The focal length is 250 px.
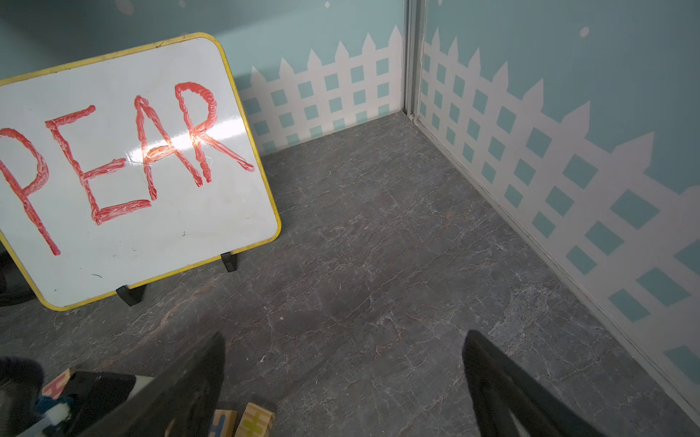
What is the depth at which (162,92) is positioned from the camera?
1.062 ft

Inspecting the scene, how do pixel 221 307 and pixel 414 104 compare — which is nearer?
pixel 221 307

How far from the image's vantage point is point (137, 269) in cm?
36.4

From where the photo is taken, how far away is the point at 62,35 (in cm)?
38.5

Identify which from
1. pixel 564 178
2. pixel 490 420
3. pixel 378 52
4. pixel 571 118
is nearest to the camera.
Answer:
pixel 490 420

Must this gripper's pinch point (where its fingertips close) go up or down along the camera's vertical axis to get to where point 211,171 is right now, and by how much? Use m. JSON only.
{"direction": "up", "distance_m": 0.105}

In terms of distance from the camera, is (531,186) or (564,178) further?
(531,186)

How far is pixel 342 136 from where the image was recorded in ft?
1.872

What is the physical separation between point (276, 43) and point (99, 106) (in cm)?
30.2

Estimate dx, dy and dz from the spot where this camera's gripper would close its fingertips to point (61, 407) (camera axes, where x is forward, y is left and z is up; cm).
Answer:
(6.5, 18.6, -7.0)

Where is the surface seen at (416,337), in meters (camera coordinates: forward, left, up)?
(0.293, -0.086, -0.140)

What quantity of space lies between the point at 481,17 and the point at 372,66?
23.8 centimetres

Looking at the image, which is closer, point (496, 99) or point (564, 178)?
point (564, 178)

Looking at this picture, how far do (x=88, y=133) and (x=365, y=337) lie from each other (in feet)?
1.423

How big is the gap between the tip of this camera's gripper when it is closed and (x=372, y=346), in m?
0.224

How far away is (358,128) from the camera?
1.901 ft

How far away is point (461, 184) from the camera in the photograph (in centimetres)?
43.3

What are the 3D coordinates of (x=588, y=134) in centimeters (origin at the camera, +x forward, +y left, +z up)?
(27.6, -27.6, 8.1)

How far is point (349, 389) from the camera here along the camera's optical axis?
270mm

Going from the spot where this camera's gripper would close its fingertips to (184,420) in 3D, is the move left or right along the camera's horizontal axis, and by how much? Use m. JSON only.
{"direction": "left", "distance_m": 0.045}

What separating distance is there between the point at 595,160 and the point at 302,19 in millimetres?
497

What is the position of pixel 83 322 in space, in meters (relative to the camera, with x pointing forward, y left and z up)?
(0.370, 0.395, -0.157)

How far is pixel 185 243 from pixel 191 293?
7.2 centimetres

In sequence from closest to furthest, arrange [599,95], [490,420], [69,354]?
[490,420] < [599,95] < [69,354]

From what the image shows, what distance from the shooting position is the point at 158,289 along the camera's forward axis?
387 millimetres

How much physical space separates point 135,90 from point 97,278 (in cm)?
25.6

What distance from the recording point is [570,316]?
284mm
